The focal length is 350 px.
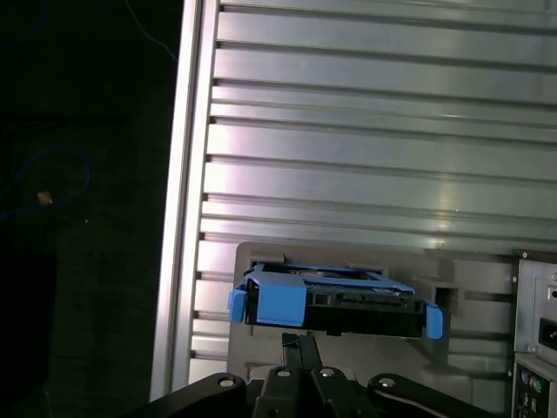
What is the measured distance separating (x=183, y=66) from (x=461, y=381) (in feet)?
1.177

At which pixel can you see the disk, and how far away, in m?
[331, 300], 0.193 m

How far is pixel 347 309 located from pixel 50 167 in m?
1.294

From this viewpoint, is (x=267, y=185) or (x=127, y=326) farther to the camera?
(x=127, y=326)

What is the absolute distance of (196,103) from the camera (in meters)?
0.355

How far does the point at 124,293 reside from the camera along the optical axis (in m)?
1.157

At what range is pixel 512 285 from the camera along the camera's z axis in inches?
13.62

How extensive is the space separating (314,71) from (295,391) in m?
0.325

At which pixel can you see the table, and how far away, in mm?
[383,131], 353 mm

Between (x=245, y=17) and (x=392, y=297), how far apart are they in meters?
0.314

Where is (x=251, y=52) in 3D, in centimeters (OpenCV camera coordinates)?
(-2.9, -16.7, 35.6)

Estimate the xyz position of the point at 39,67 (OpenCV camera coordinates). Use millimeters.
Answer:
(-833, -507, 1184)

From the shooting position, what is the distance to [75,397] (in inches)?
44.96

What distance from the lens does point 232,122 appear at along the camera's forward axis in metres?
0.354

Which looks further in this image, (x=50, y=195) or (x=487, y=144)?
(x=50, y=195)

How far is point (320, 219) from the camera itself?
35.0 centimetres

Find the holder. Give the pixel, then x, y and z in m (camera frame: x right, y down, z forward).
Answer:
(261, 348), at (-0.017, 0.132, 0.335)

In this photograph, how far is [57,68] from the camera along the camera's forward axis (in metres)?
1.184

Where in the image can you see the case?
(536, 348)

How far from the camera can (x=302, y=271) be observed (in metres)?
0.300

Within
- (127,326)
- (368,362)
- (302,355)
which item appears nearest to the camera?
(302,355)
